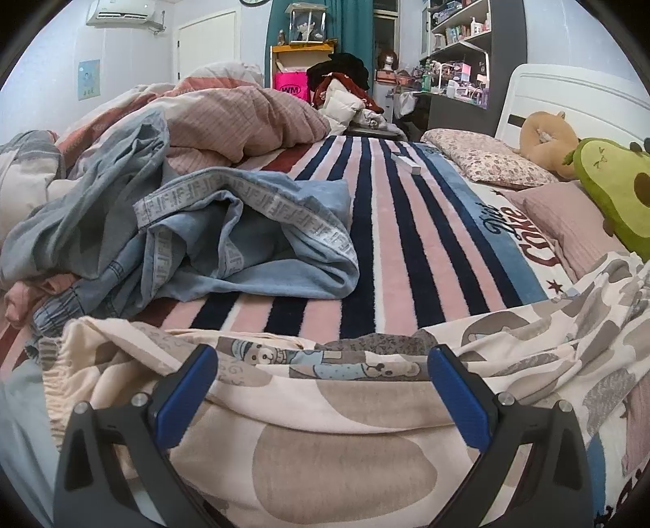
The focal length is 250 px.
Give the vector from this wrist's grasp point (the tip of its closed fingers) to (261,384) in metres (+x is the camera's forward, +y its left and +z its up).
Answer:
(0.018, 0.040, -0.038)

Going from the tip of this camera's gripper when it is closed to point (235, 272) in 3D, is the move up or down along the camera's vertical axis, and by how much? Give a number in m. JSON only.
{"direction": "up", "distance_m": 0.036}

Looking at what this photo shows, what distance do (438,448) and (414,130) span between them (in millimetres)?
1902

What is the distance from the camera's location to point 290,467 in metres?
0.113

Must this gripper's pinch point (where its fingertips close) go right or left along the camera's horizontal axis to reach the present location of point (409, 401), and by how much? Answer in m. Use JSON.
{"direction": "right", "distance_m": 0.057}

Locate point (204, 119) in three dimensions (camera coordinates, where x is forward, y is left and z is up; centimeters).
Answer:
(42.8, 26.1, 34.1)

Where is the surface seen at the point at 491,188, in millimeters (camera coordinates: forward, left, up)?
(556, -478, 241)

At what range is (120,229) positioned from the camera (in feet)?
0.609

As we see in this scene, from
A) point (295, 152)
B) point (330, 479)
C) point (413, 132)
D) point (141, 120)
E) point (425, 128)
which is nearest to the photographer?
point (330, 479)

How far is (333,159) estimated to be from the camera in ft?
2.221

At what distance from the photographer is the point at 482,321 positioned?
0.217 meters

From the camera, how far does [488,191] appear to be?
0.534 m

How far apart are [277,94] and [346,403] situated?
762mm

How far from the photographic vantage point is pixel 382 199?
1.491 ft

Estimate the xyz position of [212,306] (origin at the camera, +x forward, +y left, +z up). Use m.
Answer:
(0.233, 0.111, -0.033)

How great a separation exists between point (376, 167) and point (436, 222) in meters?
0.321

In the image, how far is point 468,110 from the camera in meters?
0.925

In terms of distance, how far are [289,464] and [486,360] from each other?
18.5cm

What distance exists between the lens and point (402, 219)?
39.4 cm

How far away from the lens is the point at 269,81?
76.93 inches

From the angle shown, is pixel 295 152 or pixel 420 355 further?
pixel 295 152

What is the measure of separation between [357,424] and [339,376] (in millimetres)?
36

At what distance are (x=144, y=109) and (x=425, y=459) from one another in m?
0.683

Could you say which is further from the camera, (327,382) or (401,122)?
(401,122)

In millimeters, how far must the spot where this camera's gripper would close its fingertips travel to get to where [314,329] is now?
90

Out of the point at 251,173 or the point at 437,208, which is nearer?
the point at 251,173

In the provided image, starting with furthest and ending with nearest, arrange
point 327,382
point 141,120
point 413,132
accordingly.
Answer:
point 413,132
point 141,120
point 327,382
